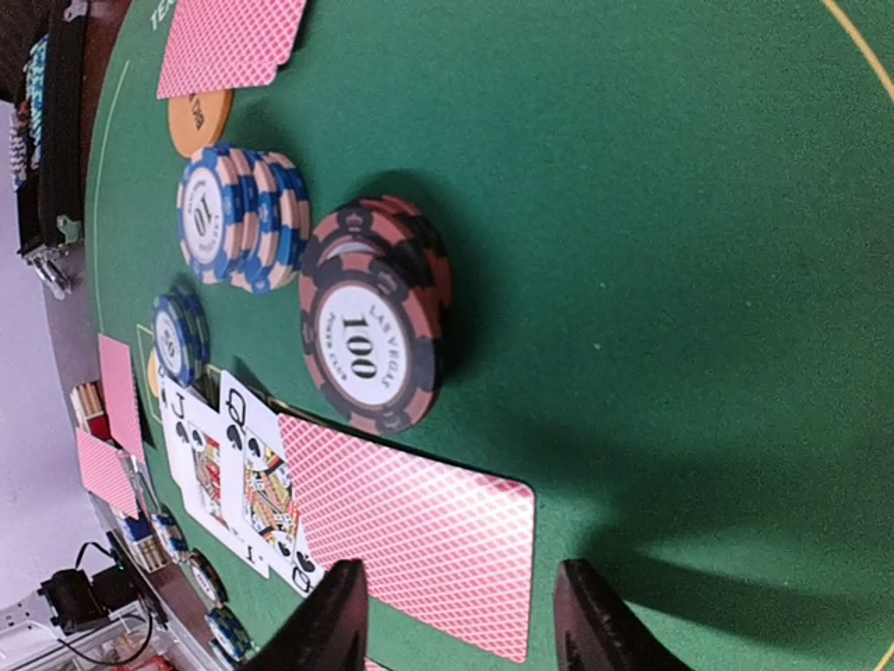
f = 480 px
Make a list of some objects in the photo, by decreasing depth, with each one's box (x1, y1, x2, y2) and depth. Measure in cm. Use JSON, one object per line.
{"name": "red playing card deck", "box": [75, 429, 140, 519], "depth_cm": 33.1}
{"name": "face playing card", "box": [99, 334, 145, 463], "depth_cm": 26.0}
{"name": "blue poker chip", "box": [205, 607, 254, 663], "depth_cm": 24.5}
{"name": "black poker chip", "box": [187, 551, 228, 605], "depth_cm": 24.2}
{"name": "face playing card", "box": [161, 377, 270, 577], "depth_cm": 17.8}
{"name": "face playing card", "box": [221, 372, 324, 596], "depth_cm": 16.7}
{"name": "blue poker chip", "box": [152, 295, 200, 387], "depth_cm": 16.6}
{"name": "orange poker chip", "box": [169, 91, 233, 158], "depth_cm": 13.8}
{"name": "red playing card deck", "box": [158, 0, 306, 99], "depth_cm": 12.4}
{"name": "blue poker chip", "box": [177, 147, 246, 284], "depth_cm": 11.6}
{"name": "face playing card", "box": [279, 415, 535, 664], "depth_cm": 11.5}

